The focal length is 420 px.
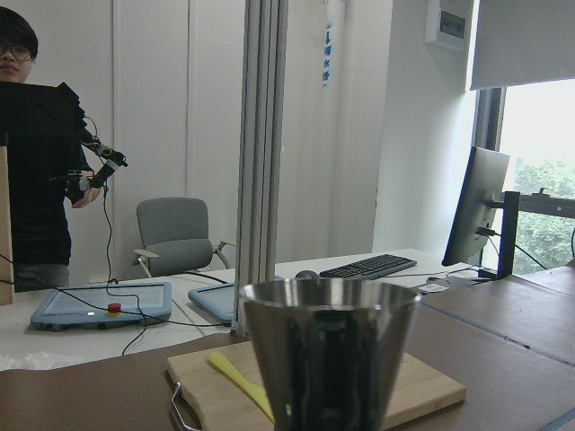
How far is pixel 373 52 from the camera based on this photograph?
2539mm

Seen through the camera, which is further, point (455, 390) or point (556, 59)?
point (556, 59)

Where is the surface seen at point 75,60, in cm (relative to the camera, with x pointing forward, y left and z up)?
(216.6, 110.7, 81.8)

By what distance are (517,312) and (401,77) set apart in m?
1.97

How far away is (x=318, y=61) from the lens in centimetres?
277.4

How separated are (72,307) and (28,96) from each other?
0.52 meters

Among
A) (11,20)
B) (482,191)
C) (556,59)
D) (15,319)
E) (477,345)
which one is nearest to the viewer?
(477,345)

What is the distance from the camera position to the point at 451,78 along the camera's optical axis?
2809 mm

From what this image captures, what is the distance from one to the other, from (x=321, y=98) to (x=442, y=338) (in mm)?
2265

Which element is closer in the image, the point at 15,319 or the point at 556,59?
the point at 15,319

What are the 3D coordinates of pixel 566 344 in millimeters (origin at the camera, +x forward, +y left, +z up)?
(735, -493, -224)

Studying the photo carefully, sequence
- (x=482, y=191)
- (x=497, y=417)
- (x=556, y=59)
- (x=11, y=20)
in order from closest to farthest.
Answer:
(x=497, y=417)
(x=482, y=191)
(x=11, y=20)
(x=556, y=59)

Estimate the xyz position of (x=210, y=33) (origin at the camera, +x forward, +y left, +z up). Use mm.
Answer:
(2530, 469, 1117)

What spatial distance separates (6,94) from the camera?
97.7 centimetres

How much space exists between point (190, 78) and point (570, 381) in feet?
7.86

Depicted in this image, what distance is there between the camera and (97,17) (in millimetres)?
2184

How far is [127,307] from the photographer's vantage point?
0.98 m

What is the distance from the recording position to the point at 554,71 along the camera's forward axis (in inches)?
94.84

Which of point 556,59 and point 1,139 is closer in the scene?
point 1,139

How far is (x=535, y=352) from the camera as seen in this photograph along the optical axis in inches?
27.42

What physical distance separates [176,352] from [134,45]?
214.9 cm

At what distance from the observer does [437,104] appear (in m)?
2.76

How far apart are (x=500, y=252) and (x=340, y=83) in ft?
5.91
